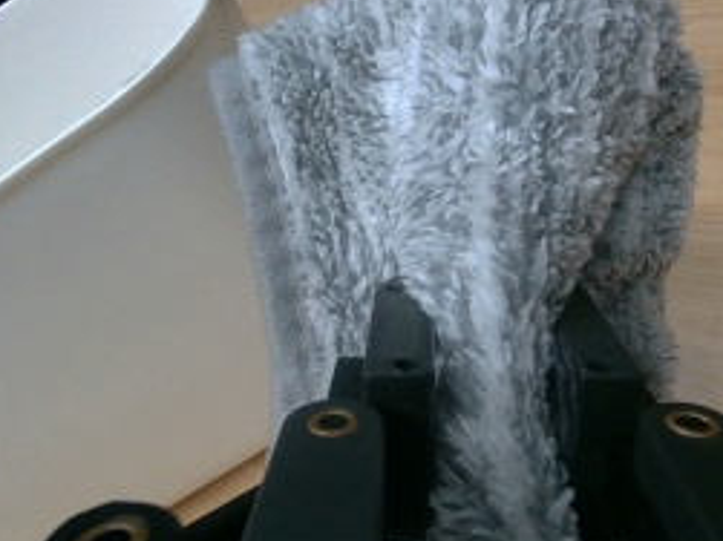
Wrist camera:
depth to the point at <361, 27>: 0.124 meters.
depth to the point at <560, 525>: 0.075 meters.
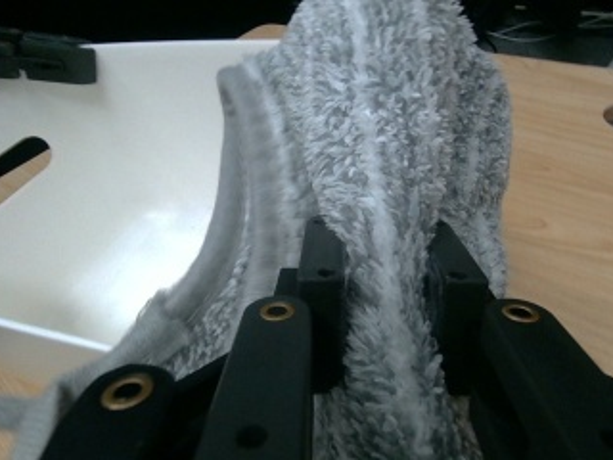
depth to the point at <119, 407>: 0.057 meters.
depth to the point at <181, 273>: 0.325 meters.
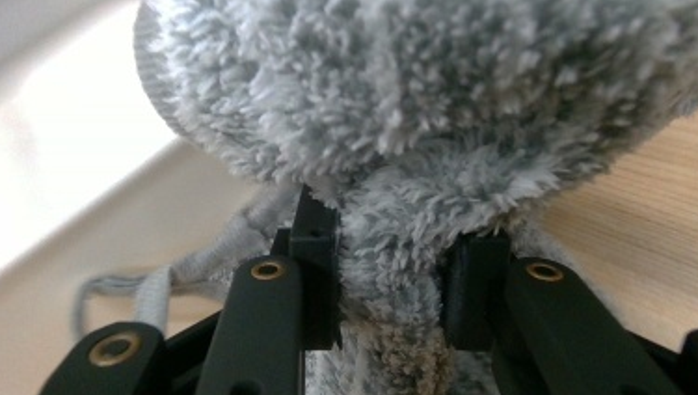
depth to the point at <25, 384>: 0.171 meters.
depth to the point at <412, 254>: 0.076 meters.
